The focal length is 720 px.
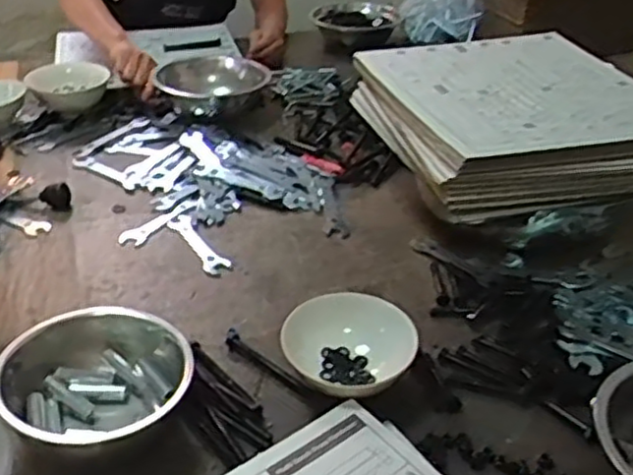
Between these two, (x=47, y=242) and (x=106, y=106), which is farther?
(x=106, y=106)

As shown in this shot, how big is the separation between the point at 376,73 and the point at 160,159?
394 mm

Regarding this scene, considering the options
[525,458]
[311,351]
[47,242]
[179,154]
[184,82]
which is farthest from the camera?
[184,82]

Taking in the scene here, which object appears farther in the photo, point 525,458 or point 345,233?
point 345,233

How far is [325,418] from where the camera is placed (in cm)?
67.8

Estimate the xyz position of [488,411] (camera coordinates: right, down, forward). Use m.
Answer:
(0.172, 0.175, 0.726)

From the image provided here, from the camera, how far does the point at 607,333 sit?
2.656ft

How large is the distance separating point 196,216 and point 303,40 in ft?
2.628

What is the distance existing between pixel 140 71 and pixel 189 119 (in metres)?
0.149

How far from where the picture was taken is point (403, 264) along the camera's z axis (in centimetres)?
96.7

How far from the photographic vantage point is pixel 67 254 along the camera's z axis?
0.963 m

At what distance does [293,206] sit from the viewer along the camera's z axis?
1.084 meters

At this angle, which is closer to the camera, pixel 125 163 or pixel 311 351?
pixel 311 351

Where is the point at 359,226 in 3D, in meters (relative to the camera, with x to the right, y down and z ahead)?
(0.061, -0.016, 1.038)

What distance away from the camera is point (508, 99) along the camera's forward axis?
37.95 inches

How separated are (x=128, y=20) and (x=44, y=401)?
1315mm

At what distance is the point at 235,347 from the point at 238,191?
361mm

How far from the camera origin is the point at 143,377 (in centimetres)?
72.5

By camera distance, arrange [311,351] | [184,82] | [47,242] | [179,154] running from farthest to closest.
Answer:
[184,82], [179,154], [47,242], [311,351]

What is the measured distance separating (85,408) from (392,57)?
0.694 meters

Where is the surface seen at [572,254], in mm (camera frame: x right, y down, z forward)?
(338, 22, 954)

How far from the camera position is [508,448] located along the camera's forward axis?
2.245ft

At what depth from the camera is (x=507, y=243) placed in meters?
0.968
